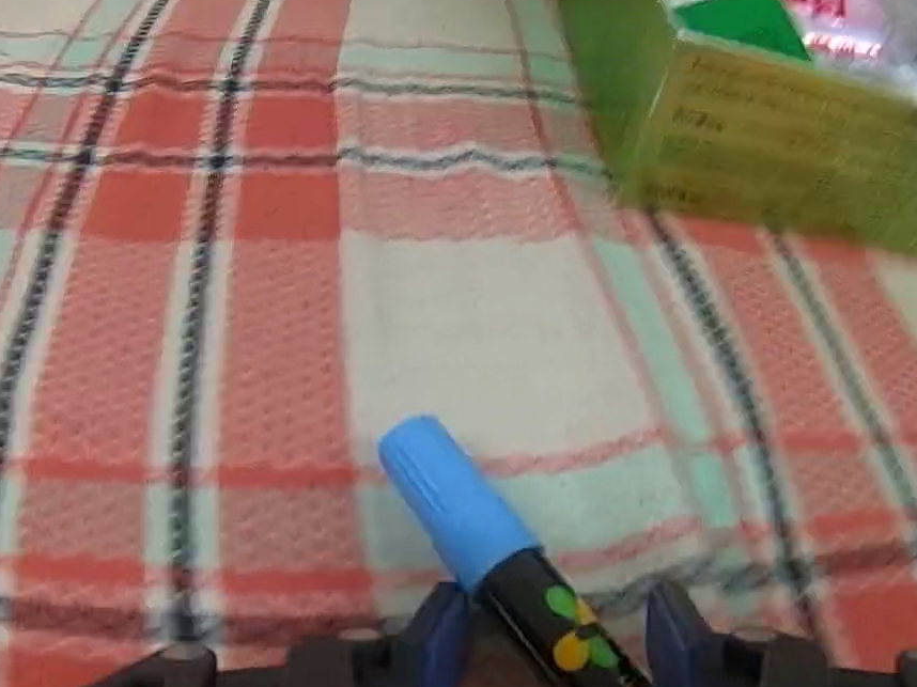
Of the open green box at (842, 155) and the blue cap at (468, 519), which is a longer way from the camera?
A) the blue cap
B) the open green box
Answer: B
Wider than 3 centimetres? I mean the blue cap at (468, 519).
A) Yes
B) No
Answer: B
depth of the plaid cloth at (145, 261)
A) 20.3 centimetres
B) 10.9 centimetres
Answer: A
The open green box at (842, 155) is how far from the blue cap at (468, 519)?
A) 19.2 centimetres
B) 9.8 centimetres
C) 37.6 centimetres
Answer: A
